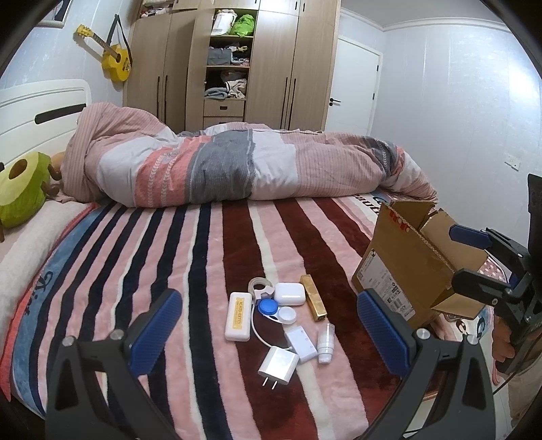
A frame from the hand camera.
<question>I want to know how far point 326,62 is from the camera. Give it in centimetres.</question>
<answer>Around 158cm</answer>
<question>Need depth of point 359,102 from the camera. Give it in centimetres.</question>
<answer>Around 235cm</answer>
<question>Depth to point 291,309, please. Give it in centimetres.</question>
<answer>Around 31cm</answer>
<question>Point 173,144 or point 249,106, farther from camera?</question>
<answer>Point 249,106</answer>
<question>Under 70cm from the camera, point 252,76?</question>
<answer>Nope</answer>
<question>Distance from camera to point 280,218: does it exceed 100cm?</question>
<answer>Nope</answer>
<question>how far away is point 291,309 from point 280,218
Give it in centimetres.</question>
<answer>Around 29cm</answer>
